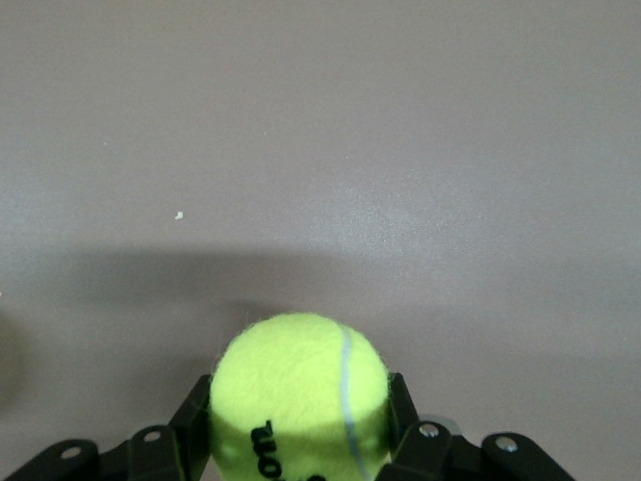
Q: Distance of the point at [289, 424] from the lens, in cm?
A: That's 12 centimetres.
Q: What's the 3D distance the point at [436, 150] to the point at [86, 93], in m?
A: My estimate is 0.20 metres.
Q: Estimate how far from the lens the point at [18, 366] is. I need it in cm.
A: Somewhere near 22 centimetres.
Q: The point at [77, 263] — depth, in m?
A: Roughly 0.22 metres from the viewpoint.
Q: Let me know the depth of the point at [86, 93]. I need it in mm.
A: 226 millimetres.
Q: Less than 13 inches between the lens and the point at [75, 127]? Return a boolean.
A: True
